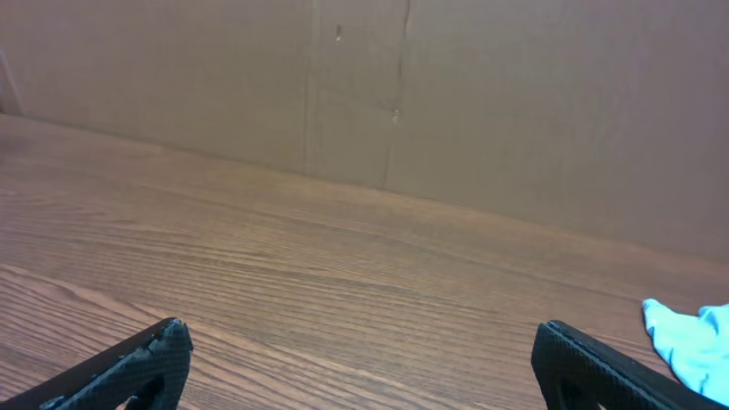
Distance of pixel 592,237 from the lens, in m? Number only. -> 0.57
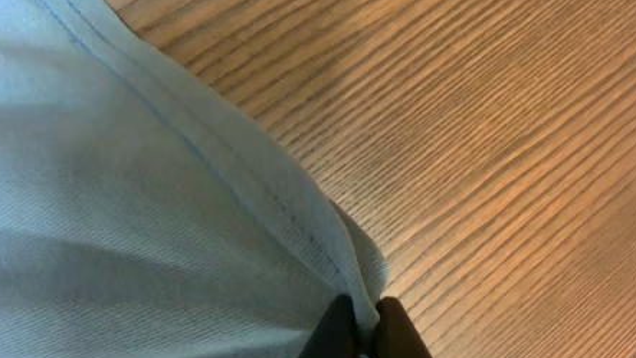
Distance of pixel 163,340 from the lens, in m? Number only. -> 0.19
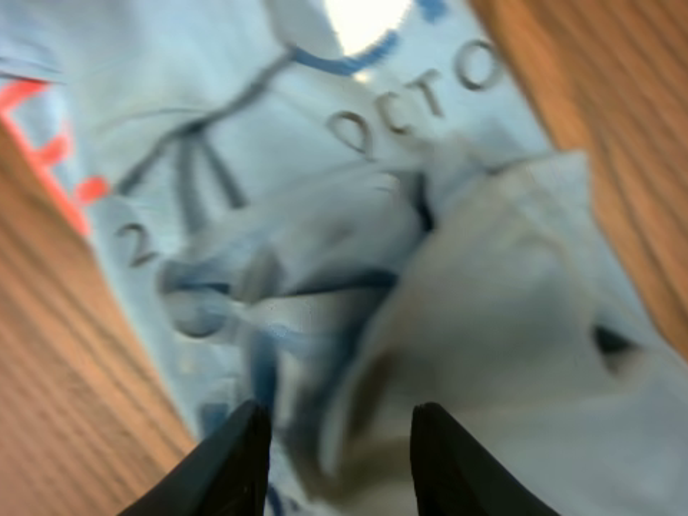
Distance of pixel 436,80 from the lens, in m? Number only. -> 0.15
